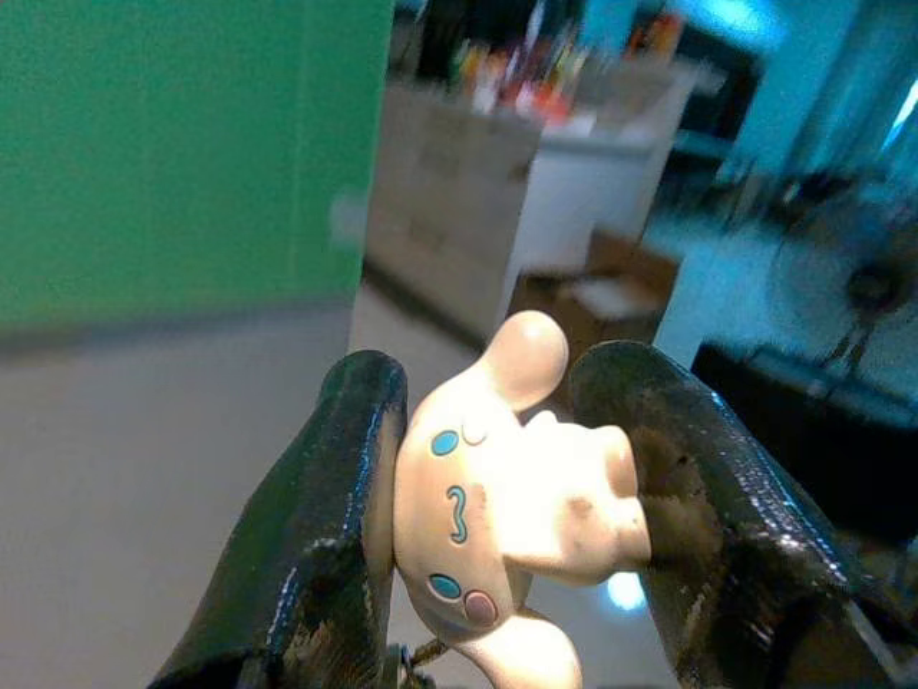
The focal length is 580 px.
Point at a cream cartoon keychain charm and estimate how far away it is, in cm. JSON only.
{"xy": [505, 501], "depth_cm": 7.4}
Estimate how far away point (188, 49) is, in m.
0.363
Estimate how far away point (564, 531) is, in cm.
7.6
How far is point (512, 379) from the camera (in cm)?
8.7
